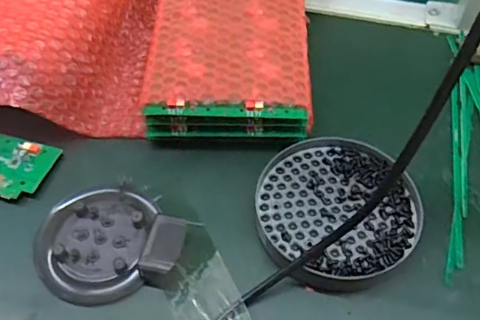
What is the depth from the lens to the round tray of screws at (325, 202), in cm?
36.8
